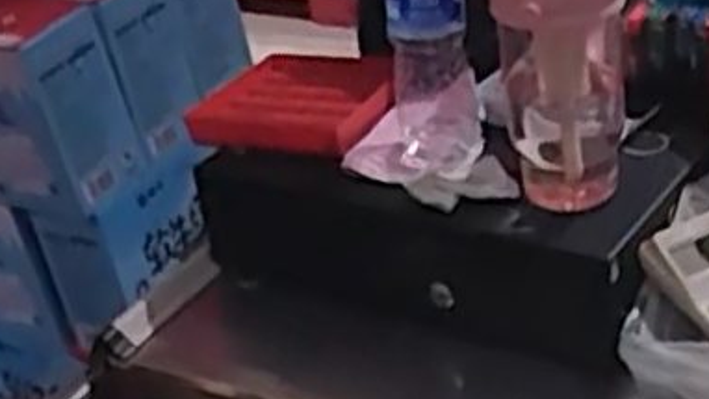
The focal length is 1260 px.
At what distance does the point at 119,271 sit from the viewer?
60.25 inches

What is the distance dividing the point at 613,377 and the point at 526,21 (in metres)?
0.278

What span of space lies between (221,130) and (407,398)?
30.2cm

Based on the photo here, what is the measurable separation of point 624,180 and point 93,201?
0.705 meters

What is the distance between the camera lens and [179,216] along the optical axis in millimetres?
1588

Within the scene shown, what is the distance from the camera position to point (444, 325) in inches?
41.04

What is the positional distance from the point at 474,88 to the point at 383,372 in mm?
260

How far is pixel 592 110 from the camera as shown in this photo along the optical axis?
3.299 ft

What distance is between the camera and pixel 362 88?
46.10 inches

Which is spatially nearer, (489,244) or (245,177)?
(489,244)

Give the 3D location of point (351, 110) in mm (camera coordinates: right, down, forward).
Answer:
(-2, -82, 1163)

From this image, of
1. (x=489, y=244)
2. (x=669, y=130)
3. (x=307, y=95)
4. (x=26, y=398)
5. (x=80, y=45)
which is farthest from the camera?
(x=26, y=398)

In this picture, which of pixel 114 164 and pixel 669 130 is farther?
pixel 114 164

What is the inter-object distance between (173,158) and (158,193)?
2.16 inches

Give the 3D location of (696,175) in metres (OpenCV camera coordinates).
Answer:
(0.286, -0.020, 1.027)

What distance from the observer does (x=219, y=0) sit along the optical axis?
1611 millimetres

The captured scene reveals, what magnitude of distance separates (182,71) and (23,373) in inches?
20.62

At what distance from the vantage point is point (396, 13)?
3.337ft

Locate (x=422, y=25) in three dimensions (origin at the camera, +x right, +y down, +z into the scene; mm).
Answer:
(55, -141, 1017)

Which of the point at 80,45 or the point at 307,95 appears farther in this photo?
the point at 80,45

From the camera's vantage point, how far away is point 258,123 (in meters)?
1.162

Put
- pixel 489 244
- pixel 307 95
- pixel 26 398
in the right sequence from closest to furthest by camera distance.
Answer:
pixel 489 244, pixel 307 95, pixel 26 398

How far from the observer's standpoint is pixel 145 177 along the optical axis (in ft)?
5.065
